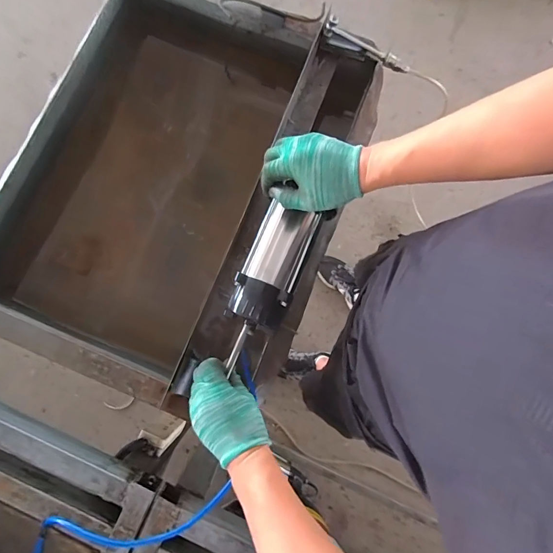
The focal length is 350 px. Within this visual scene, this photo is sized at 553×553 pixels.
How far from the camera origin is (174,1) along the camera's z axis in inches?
27.99

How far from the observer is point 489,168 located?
1.273 feet

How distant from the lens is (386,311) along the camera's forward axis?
0.39 meters

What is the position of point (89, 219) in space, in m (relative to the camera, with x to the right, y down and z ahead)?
(-0.424, -0.128, 0.762)

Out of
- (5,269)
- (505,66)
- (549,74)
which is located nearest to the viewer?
(549,74)

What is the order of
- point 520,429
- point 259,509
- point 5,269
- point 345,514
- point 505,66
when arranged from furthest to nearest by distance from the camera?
1. point 505,66
2. point 345,514
3. point 5,269
4. point 259,509
5. point 520,429

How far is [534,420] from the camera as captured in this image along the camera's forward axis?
0.621 ft

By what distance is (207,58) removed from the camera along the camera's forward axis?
0.84 meters

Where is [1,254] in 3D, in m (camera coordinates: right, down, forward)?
(-0.560, -0.046, 0.676)

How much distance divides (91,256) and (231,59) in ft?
1.87

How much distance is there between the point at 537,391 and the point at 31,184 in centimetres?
84.5

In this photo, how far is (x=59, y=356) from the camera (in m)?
0.56

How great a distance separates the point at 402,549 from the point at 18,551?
4.202ft

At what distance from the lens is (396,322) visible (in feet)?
1.22

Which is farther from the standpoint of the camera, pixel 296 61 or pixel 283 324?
pixel 296 61

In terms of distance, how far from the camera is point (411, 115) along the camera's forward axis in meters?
1.61

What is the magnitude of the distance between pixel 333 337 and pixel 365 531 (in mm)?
699

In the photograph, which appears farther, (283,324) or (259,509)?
(283,324)

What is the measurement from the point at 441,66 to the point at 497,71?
0.27 metres

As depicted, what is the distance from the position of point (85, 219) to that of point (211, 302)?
40.2cm

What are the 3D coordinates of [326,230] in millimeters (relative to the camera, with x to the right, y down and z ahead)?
(87, -83, 632)

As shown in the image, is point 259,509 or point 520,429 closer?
point 520,429

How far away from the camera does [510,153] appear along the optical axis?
367 millimetres
